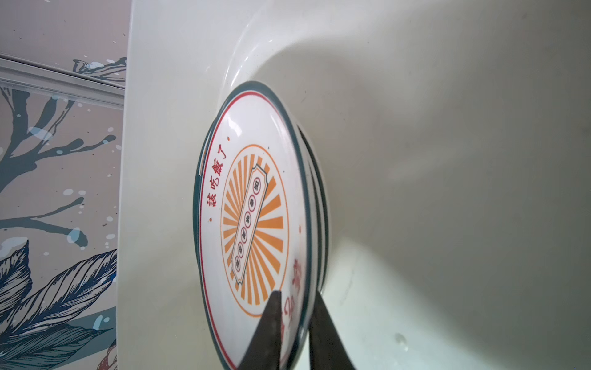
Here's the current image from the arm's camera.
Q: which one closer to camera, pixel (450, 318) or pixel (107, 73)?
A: Pixel (450, 318)
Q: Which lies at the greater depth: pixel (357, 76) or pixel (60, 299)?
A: Pixel (60, 299)
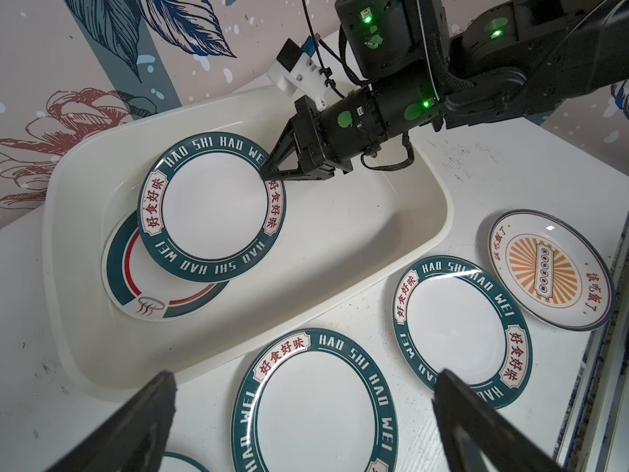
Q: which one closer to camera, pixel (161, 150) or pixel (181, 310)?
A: Pixel (181, 310)
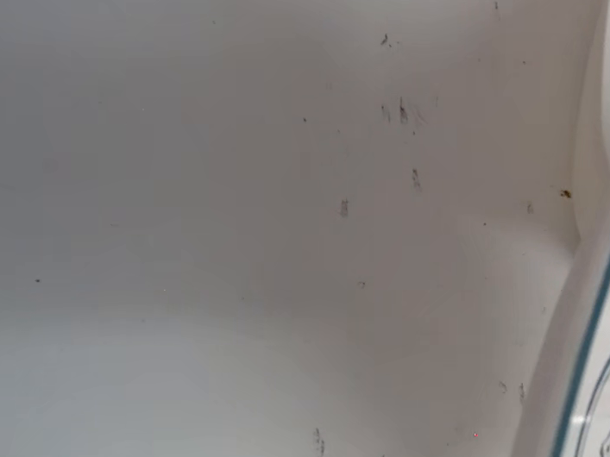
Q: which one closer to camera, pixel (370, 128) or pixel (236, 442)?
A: Pixel (236, 442)
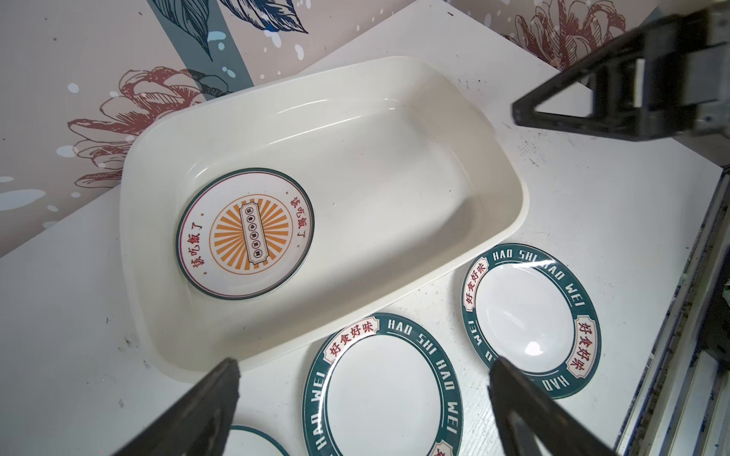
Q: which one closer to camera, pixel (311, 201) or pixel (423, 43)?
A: Pixel (311, 201)
